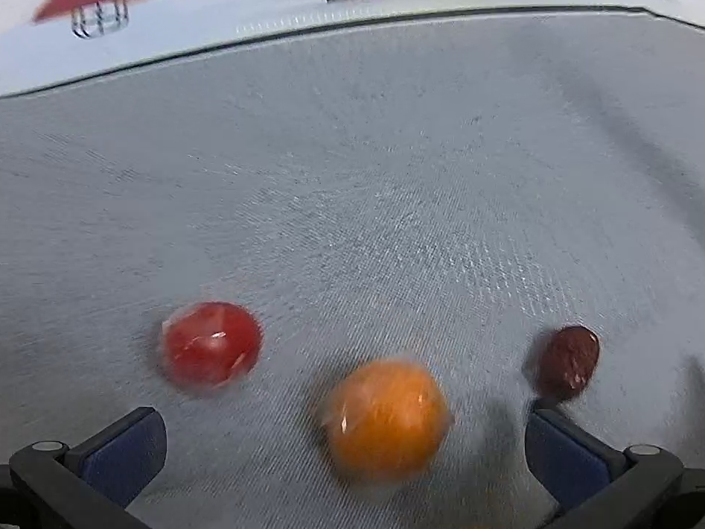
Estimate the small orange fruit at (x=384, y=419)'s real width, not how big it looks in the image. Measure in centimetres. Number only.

4

